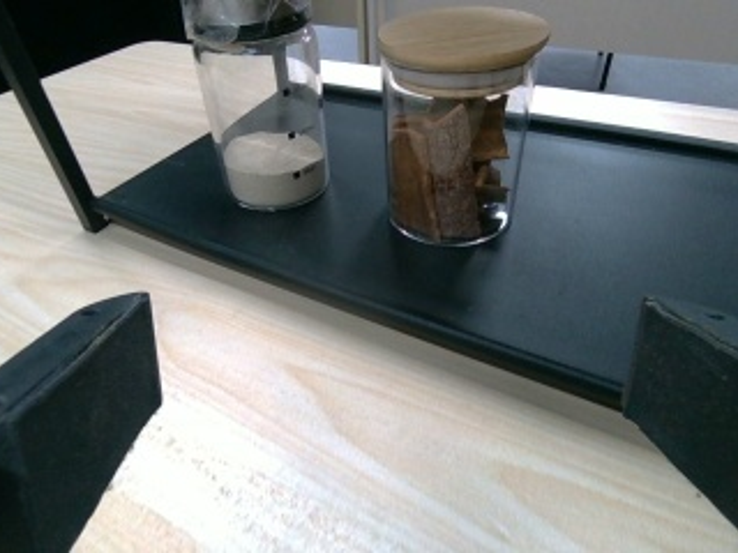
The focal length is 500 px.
Distance of the black rack at column 427, row 289 from the lens? Use cm.

21.8

By how much does the camera's distance to the spot at pixel column 114, row 58 exceed its distance to the spot at pixel column 584, row 328? Use cm.

32.8

Tell me the distance from the camera to the spot at pixel column 134, row 332. Use cm.

7.1

Work out how far the spot at pixel column 729, row 33 is from the camera's viewpoint. Use cm.

126.9

What distance is the spot at pixel column 669, row 178 from the camera at? Use cm.

27.4

Given the spot at pixel column 448, row 81 and the spot at pixel column 660, row 279, return the one farther from the camera.

spot at pixel column 660, row 279

Next, the distance between the spot at pixel column 660, row 279 and the black rack at column 427, row 289. Use cm.

9.8

